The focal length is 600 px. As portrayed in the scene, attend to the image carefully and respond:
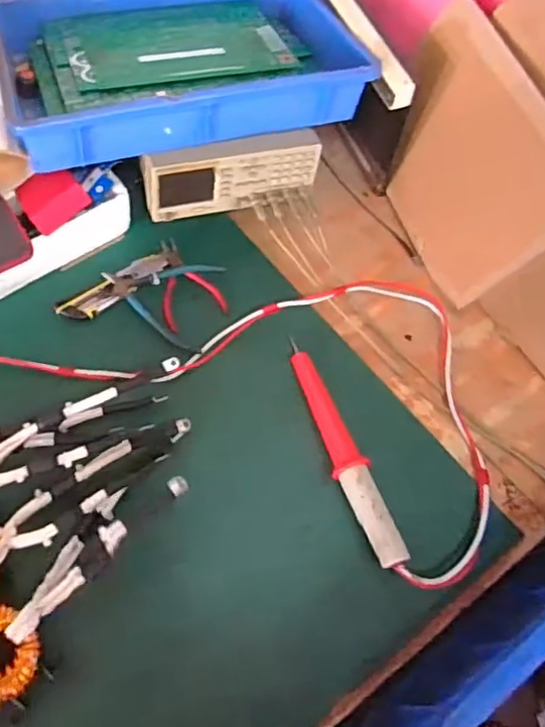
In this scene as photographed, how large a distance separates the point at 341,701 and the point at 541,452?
36.5 centimetres

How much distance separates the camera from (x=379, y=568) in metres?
0.629

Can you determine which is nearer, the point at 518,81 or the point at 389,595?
the point at 389,595

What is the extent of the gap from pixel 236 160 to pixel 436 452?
0.402m

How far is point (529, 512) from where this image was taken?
0.699 m

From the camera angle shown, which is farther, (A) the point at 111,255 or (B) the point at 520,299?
(B) the point at 520,299

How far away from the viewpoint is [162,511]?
2.030 ft

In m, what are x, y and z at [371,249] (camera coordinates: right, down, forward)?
(0.131, -0.160, 0.846)

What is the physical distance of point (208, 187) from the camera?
71.6 centimetres

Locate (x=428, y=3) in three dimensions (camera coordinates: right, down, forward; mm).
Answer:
(205, -483, 806)

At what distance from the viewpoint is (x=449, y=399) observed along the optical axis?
74.2cm

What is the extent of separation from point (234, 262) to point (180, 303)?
4.11 inches

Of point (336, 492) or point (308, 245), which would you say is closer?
point (336, 492)

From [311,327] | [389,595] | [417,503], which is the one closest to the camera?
[389,595]

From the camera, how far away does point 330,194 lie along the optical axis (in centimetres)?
87.4

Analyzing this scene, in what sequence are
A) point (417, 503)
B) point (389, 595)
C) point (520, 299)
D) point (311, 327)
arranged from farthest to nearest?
point (520, 299), point (311, 327), point (417, 503), point (389, 595)

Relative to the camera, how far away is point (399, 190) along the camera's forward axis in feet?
2.846

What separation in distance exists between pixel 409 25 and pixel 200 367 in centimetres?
56.8

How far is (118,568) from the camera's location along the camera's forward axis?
595 millimetres

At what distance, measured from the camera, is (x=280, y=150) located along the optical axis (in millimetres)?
717

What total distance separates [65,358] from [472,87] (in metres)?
0.585

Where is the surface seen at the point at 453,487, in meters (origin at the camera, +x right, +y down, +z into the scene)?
(0.188, 0.129, 0.689)

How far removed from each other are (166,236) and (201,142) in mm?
141
